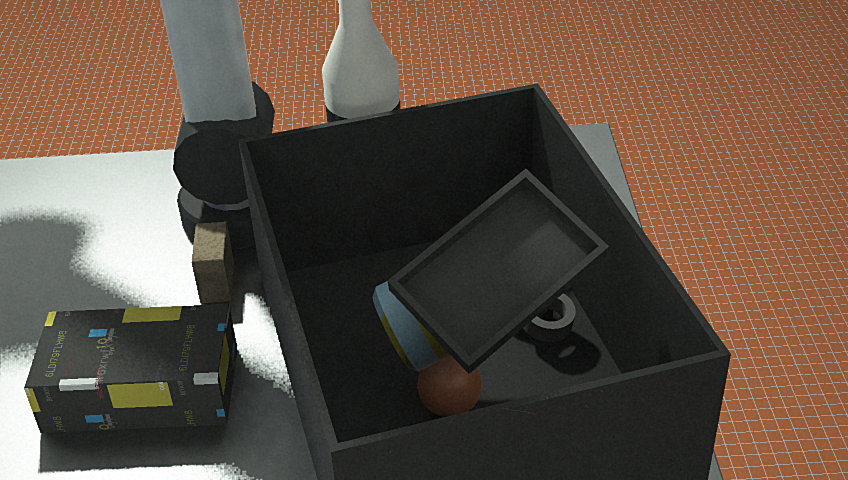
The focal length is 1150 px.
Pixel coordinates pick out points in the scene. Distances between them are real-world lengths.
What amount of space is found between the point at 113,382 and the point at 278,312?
0.505 ft

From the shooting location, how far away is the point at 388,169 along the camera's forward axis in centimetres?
114.6

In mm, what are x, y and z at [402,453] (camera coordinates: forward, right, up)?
(804, -15, -149)

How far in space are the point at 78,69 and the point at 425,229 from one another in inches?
91.87

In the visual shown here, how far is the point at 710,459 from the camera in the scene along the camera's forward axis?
914 millimetres

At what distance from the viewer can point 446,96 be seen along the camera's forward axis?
10.122 feet

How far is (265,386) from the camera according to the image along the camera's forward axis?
1067mm

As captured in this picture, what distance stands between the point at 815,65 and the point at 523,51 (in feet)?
2.616

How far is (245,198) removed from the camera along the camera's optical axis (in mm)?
1193

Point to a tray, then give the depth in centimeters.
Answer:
(497, 270), 95.2 centimeters

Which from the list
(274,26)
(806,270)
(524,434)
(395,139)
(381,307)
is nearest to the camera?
(524,434)

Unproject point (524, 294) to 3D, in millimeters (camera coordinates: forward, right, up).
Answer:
(942, 82, -45)

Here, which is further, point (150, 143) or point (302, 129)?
point (150, 143)

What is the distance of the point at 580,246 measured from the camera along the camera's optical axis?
0.959m

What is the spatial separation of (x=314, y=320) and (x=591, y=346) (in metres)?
0.270

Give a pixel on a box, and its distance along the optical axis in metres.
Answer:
(133, 368), 1.008 metres

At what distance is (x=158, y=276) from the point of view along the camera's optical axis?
3.923 feet

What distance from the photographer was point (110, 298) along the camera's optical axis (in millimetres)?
1172

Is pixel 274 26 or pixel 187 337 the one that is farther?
pixel 274 26
